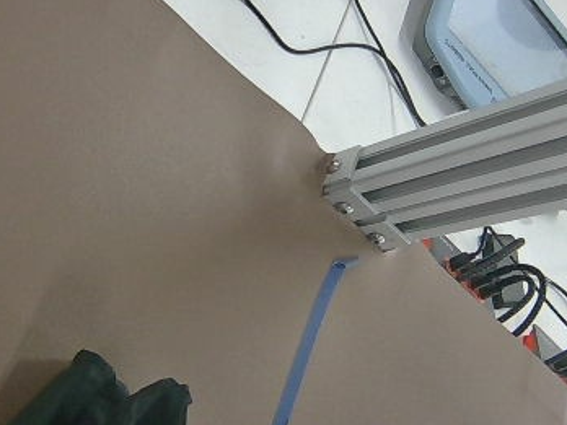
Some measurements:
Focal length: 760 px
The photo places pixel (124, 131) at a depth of 0.374 metres.
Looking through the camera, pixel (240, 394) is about 0.393 metres away.
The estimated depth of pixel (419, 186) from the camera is 0.429 metres.
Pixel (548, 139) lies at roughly 0.368 metres from the camera.
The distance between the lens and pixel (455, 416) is 0.513 metres.
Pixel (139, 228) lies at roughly 0.369 metres from the camera.
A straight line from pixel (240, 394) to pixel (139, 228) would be 0.102 metres long.
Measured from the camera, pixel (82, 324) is 0.338 metres away.
